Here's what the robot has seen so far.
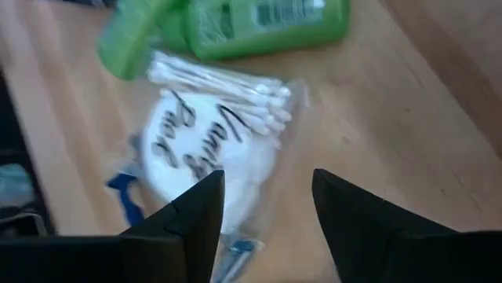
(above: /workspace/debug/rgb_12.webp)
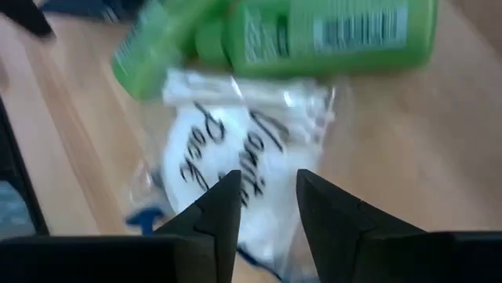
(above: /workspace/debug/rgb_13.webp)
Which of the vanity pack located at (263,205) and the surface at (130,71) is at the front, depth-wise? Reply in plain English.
Weighing the vanity pack located at (263,205) against the surface at (130,71) for camera distance, the nearer is the vanity pack located at (263,205).
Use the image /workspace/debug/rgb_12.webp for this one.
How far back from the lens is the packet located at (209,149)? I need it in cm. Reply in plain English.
The camera sees the packet located at (209,149) at a depth of 13.5 cm.
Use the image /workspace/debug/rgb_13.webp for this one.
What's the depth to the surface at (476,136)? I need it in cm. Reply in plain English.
The surface at (476,136) is at a depth of 9.8 cm.
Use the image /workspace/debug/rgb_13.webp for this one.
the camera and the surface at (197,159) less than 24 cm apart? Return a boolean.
true
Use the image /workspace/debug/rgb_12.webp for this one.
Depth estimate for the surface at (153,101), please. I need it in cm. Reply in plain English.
Relative to the camera, the surface at (153,101) sits at a depth of 18.1 cm.
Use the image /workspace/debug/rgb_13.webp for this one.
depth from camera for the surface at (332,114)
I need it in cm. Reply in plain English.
The estimated depth of the surface at (332,114) from the camera is 11.6 cm.
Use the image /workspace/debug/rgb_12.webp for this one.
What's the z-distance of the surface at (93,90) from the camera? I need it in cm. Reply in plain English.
The surface at (93,90) sits 21.2 cm from the camera.
